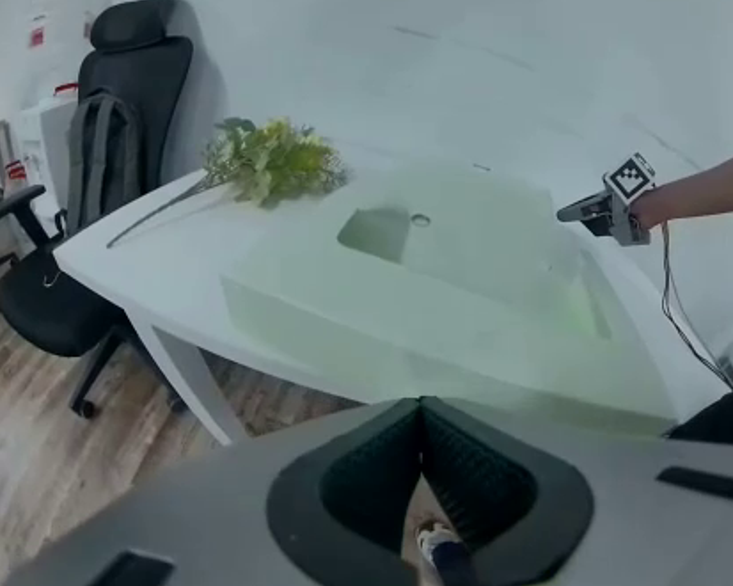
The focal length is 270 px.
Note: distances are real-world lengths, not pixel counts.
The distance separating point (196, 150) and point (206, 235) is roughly 73.3 cm.
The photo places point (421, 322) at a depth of 14.8 cm.
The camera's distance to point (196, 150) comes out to 75.0 cm.
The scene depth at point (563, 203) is 58.4 cm.
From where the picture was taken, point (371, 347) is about 14.5 cm away.
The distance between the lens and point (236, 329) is 19.3 cm.
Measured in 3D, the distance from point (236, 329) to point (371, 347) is 10.9 cm.
